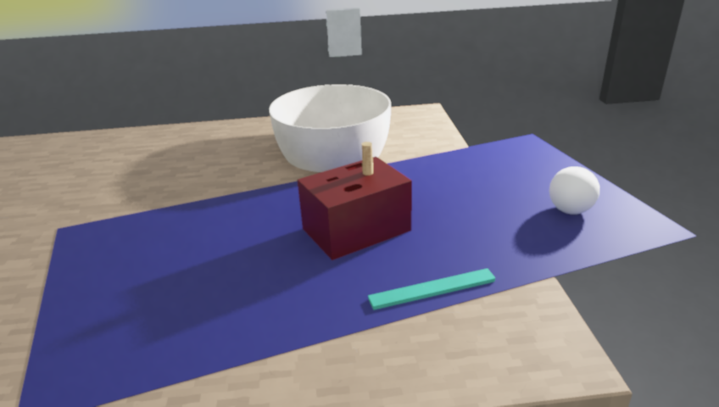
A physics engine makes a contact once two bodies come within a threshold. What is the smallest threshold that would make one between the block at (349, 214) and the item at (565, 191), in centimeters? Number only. 17.2
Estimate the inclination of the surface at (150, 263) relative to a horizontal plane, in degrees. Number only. 0
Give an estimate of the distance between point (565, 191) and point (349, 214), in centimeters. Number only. 25.7
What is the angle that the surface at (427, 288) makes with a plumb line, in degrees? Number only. 89
